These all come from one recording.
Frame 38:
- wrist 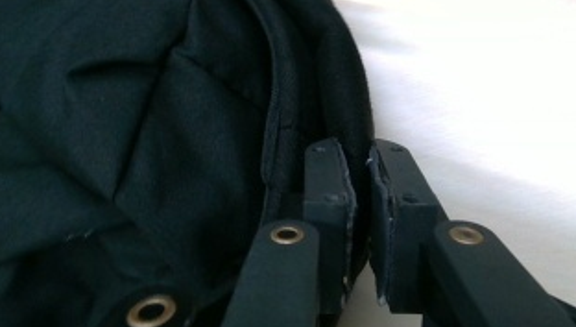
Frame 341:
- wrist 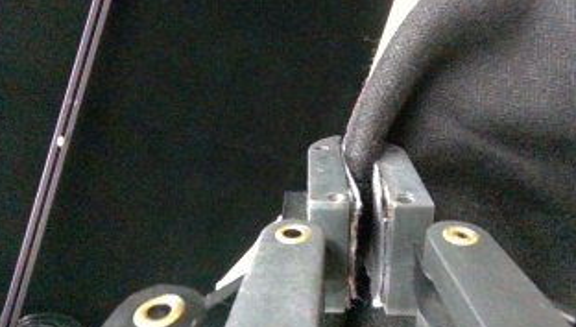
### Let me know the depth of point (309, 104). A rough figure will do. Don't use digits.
one hundred thirty-one centimetres

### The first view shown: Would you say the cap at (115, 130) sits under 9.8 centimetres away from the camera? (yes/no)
no

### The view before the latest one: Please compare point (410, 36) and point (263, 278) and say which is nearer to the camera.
point (263, 278)

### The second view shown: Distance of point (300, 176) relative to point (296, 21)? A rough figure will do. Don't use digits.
fifty-one centimetres

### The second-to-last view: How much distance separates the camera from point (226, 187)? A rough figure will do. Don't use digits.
thirteen centimetres

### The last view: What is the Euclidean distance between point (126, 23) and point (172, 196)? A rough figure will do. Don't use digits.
fifty-two centimetres

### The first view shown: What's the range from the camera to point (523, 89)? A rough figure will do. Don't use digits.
fifteen centimetres

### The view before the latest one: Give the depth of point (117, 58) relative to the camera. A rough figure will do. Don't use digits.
thirteen centimetres

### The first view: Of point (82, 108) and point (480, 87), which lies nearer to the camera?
point (82, 108)

